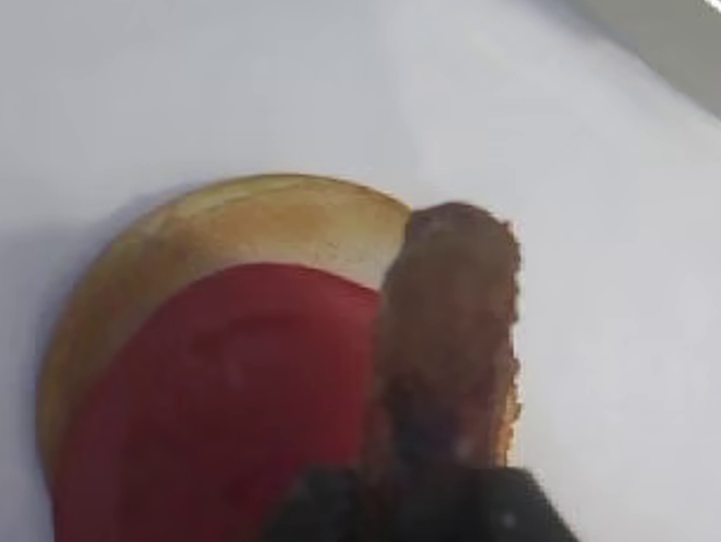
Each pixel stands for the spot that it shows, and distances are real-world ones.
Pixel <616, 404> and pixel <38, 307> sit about 12.8 cm from each other.
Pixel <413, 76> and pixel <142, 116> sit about 5.9 cm from each other.
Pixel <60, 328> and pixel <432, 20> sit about 10.5 cm from each other.
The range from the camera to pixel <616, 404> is 26.2 cm.
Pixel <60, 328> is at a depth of 22.2 cm.
